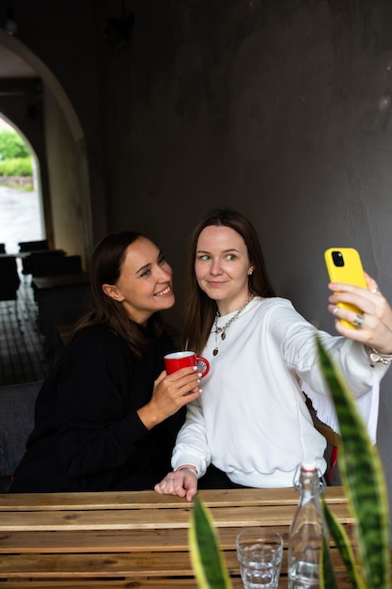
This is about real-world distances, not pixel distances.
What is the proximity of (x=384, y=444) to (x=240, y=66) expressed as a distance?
2.25 m

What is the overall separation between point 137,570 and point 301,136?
211 cm

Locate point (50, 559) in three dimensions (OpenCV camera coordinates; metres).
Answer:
(-0.31, 0.57, 1.33)

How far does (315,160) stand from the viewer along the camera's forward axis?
2.71 meters

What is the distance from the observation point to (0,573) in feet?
4.21

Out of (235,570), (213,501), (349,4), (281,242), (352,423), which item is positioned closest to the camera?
(352,423)

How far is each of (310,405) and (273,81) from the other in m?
1.70

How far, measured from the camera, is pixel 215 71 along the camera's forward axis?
13.0 feet

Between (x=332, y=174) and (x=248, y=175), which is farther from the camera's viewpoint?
(x=248, y=175)

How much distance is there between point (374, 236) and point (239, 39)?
1.78 m

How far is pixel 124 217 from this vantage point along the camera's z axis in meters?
7.03

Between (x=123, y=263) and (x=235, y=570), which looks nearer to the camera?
(x=235, y=570)

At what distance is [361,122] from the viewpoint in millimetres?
2328

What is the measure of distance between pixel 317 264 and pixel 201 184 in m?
1.90

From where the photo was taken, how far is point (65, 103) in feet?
25.3

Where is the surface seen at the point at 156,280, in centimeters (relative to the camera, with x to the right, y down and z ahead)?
(-13, -5, 210)

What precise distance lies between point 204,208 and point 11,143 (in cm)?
1902

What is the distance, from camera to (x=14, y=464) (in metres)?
2.32

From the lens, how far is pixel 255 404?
6.20ft

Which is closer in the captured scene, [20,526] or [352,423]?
[352,423]

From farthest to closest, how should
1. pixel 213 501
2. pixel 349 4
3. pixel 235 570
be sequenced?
1. pixel 349 4
2. pixel 213 501
3. pixel 235 570

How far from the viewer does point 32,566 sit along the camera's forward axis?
4.29 feet

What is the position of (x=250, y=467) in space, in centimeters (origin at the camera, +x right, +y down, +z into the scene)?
(17, 53, 189)
